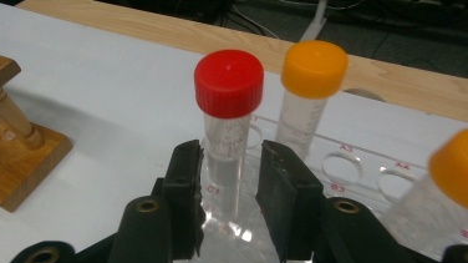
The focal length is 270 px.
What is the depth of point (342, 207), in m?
0.070
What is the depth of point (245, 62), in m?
0.079
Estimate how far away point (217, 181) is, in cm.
9.5
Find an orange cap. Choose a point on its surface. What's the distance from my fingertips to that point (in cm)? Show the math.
Where the fingertips would meet: pixel (225, 165), depth ≈ 11.2 cm
Orange cap: pixel (316, 60), depth ≈ 9.0 cm
Ahead = object depth - fingertip depth = 9.0 - 11.2 = -2.2 cm
Right of the fingertips ≈ 2.9 cm
Down from the fingertips ≈ -3.6 cm
Distance = √(ahead² + right² + down²) = √((-2.2)² + 2.9² + (-3.6)²) = 5.1 cm
